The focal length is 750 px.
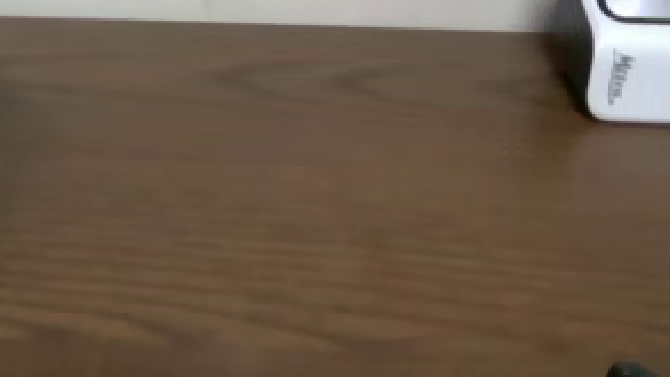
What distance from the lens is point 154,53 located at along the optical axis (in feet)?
1.78

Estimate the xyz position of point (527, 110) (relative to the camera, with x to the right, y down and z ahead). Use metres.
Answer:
(0.128, -0.053, 0.508)

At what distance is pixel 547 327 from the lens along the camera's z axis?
34.5 centimetres

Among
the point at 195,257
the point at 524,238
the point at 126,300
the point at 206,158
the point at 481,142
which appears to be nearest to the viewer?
the point at 126,300

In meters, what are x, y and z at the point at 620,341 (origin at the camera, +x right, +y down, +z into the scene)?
(0.125, 0.067, 0.342)

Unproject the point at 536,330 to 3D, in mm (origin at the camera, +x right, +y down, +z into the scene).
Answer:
(89, 62, 343)

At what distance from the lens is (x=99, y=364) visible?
30.5cm

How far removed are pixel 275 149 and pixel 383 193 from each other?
74 mm

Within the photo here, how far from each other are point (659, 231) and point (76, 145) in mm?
331

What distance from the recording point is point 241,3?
23.40 inches

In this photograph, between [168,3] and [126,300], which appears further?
[168,3]

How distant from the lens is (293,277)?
0.36 m

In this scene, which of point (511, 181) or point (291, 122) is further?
point (291, 122)

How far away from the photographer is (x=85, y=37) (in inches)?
22.01

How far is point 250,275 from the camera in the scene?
0.36m

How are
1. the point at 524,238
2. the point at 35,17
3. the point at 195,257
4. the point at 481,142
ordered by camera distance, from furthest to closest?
the point at 35,17
the point at 481,142
the point at 524,238
the point at 195,257

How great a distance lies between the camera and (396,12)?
1.988 ft

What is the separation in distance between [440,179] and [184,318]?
0.575 feet

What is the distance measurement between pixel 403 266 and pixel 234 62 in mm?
237

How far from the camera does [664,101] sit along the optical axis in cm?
48.7

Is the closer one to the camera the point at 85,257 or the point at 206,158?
the point at 85,257

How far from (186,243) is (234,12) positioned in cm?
28.6

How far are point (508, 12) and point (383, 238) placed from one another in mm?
304
